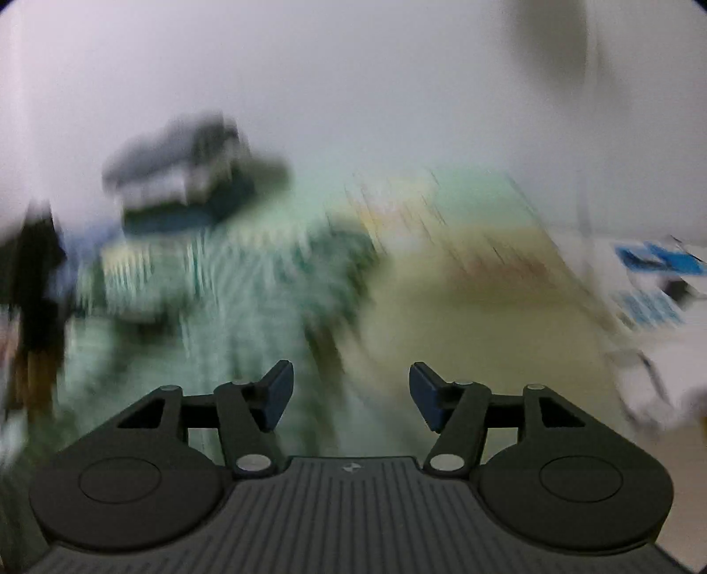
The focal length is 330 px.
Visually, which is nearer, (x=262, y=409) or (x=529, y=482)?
(x=529, y=482)

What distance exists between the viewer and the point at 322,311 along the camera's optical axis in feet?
0.969

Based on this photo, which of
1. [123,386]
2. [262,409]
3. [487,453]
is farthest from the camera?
[123,386]

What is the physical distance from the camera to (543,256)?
1.145ft

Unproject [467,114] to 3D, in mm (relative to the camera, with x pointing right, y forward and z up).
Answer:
(226, 533, 325)

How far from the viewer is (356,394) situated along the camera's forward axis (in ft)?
0.767

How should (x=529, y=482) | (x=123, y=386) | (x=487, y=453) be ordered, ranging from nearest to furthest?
(x=529, y=482), (x=487, y=453), (x=123, y=386)

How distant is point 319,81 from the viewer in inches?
21.15

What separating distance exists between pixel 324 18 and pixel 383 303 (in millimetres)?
529

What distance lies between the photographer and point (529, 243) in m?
0.374

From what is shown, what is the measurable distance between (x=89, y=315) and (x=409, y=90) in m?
0.655

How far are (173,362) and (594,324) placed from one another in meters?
0.407

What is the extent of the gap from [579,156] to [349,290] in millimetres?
589

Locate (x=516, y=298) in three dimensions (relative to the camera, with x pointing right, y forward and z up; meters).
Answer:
(0.170, 0.301, -0.014)

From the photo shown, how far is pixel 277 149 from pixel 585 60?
0.674m

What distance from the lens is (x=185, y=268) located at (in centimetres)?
40.4

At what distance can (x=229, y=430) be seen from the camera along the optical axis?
0.066m

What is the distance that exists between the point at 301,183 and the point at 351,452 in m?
0.558

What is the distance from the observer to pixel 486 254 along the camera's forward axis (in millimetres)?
369

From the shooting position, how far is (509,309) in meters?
0.292

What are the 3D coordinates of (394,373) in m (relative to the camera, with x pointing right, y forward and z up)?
(0.035, 0.249, -0.070)

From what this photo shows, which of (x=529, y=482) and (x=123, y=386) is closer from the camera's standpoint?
(x=529, y=482)
